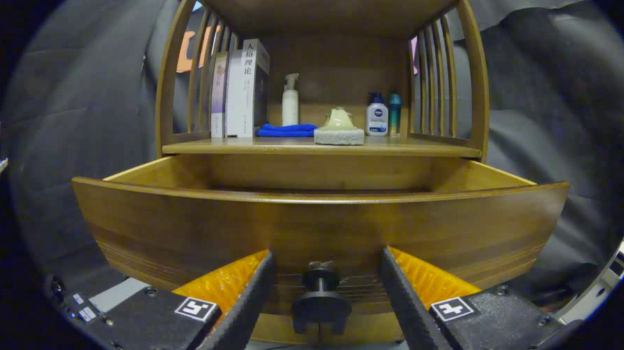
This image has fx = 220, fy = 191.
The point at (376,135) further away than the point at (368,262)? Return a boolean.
True
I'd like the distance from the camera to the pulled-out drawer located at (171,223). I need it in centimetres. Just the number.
14.3
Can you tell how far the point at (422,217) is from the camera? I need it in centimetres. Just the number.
13.4
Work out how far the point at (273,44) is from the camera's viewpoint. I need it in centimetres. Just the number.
56.1
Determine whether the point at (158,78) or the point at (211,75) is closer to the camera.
point at (158,78)
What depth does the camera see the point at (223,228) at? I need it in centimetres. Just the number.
14.1
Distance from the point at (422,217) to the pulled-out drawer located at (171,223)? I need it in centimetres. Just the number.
18.2
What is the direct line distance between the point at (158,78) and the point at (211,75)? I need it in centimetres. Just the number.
18.8
